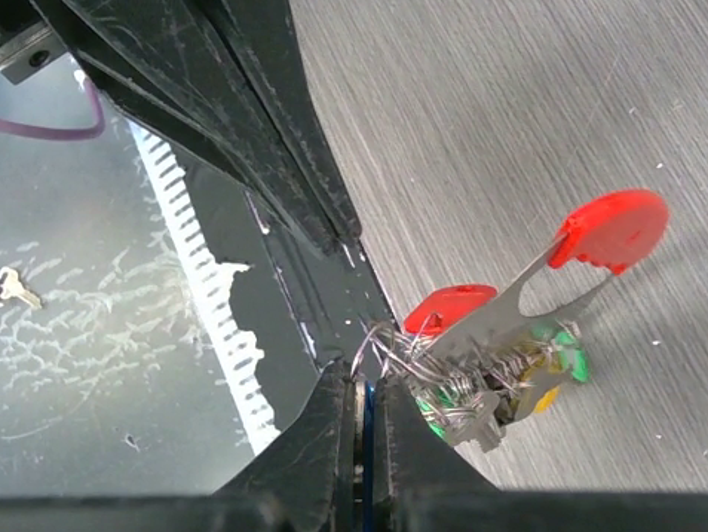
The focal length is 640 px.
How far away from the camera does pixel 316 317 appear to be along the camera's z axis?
41.6 centimetres

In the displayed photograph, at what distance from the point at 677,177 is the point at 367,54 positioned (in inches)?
8.05

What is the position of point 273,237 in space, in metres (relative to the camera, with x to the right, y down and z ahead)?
(-0.053, -0.019, 0.436)

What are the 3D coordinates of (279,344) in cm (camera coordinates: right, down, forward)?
(-4.8, 5.2, 42.5)

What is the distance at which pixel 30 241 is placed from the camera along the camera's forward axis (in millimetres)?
529

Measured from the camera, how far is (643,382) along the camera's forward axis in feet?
1.092

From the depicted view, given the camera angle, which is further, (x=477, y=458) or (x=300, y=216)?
(x=477, y=458)

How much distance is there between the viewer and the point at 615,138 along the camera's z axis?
0.352m

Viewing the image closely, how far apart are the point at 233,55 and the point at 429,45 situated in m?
0.290

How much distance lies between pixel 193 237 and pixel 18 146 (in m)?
0.199

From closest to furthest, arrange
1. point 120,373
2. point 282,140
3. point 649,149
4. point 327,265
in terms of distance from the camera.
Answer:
point 282,140 < point 649,149 < point 327,265 < point 120,373

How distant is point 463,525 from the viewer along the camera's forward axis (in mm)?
33

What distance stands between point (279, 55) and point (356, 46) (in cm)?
30.1

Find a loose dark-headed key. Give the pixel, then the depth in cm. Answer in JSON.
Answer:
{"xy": [8, 292], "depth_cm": 53.3}

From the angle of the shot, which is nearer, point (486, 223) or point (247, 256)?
point (486, 223)

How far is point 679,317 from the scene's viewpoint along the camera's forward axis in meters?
0.329

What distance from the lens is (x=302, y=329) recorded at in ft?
1.379

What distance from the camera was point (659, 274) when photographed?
335mm
